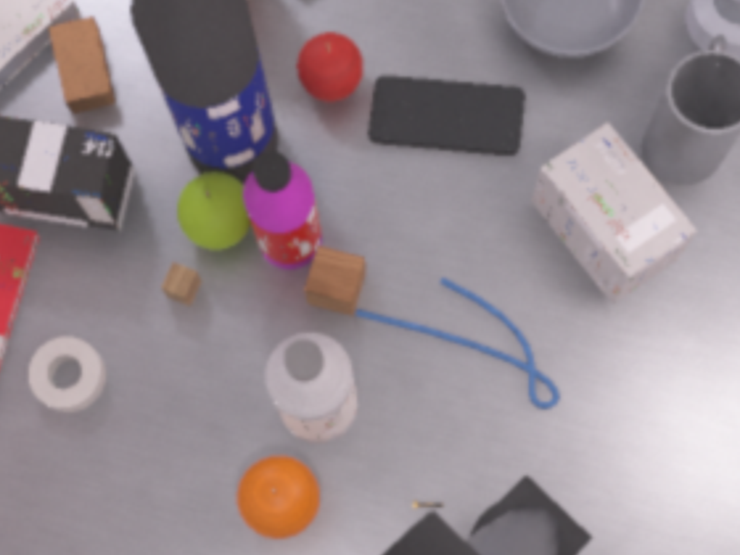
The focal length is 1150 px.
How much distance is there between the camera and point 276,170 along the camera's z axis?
3.010ft

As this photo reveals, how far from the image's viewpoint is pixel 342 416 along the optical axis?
3.096 ft

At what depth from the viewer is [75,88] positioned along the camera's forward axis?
1096mm

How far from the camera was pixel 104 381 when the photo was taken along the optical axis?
1027mm

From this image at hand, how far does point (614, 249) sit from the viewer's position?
975 mm

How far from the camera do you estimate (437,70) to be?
1.118 m

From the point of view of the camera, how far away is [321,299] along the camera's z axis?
40.19 inches

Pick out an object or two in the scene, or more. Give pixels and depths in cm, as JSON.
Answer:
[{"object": "box", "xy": [83, 64], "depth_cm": 110.4}]
